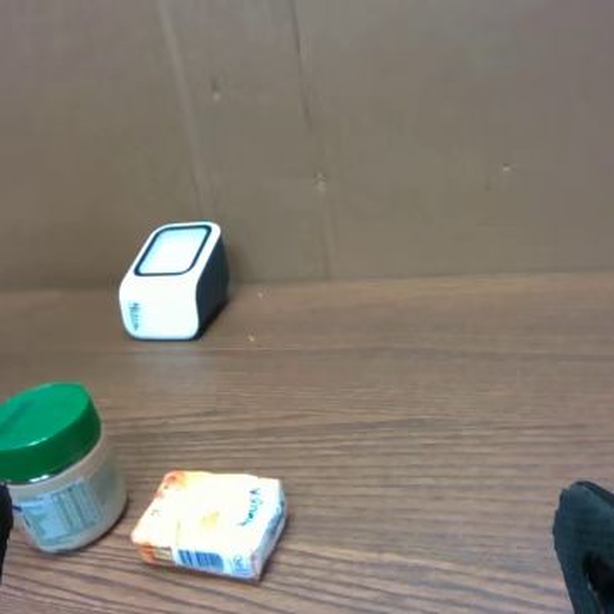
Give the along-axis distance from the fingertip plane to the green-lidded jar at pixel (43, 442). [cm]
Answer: 17.2
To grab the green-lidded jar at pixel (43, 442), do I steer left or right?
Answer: left
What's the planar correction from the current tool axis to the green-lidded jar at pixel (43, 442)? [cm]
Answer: left by 13.9, then down by 12.4
